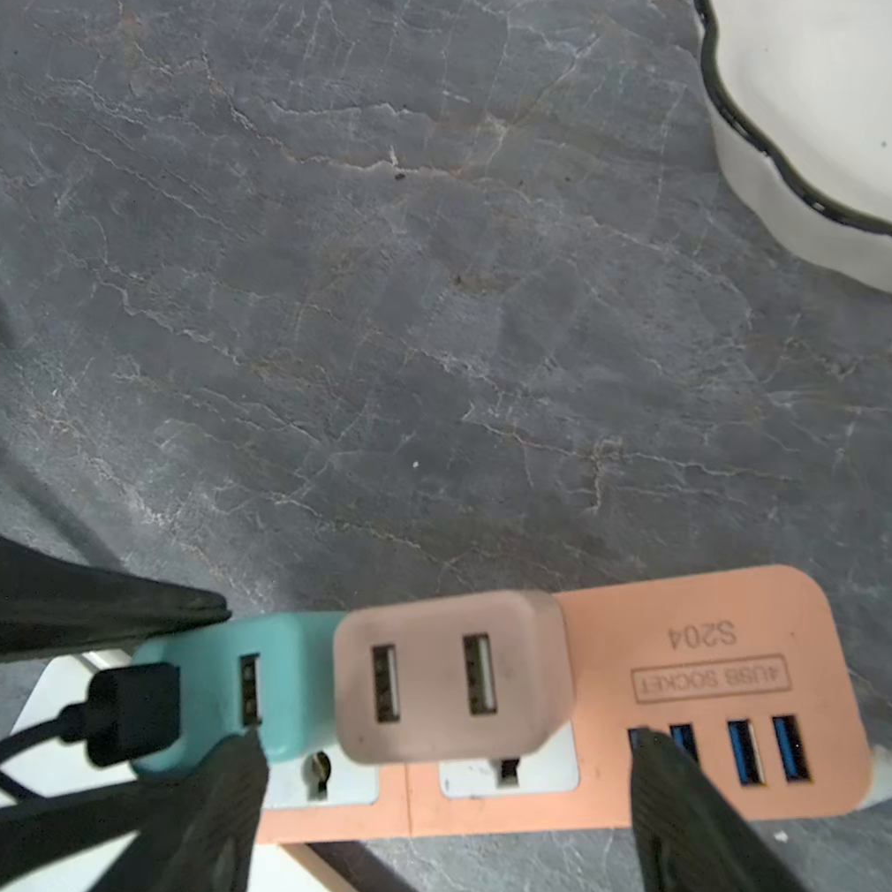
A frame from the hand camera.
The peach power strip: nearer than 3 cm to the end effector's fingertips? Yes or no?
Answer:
No.
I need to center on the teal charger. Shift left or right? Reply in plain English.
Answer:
left
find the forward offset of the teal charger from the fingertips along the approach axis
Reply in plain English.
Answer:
2.1 cm more.
